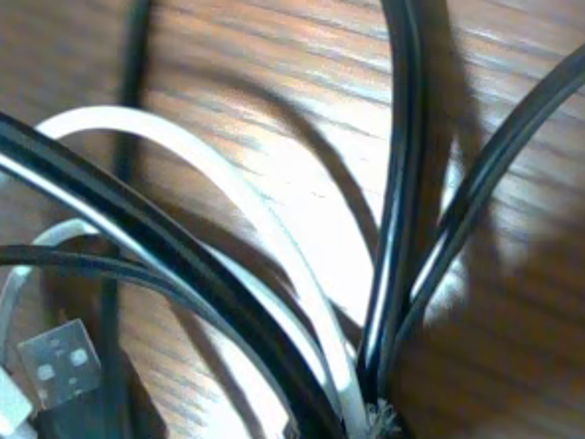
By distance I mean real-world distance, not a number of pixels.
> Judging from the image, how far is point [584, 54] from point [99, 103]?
The distance is about 71 mm.
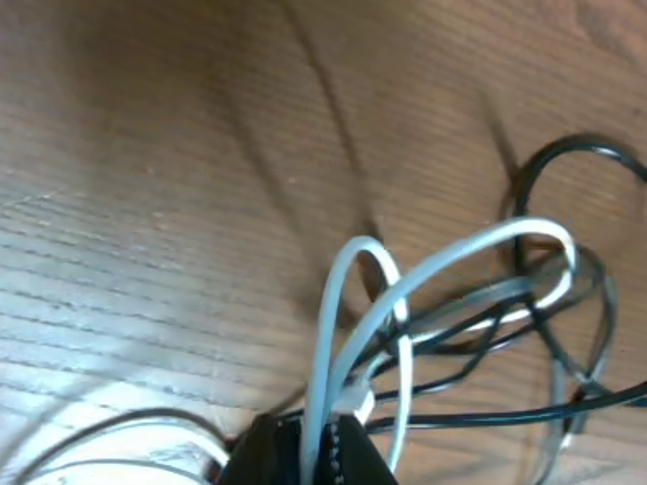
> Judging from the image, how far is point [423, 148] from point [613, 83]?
The distance is about 92 mm.
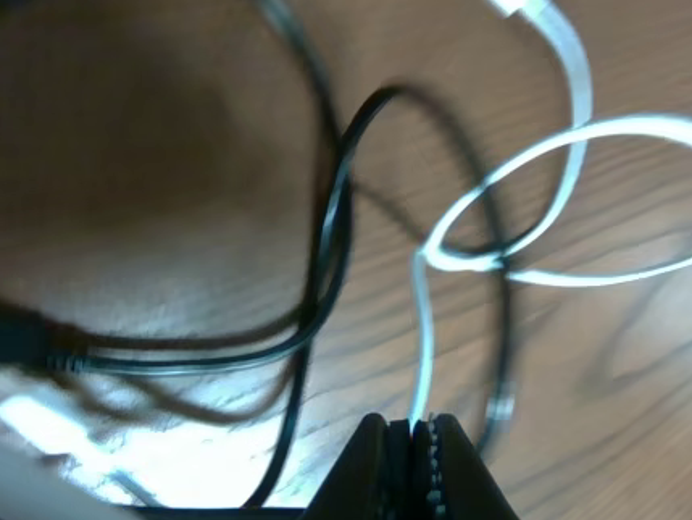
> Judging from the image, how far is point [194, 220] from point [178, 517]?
The distance is about 85 mm.
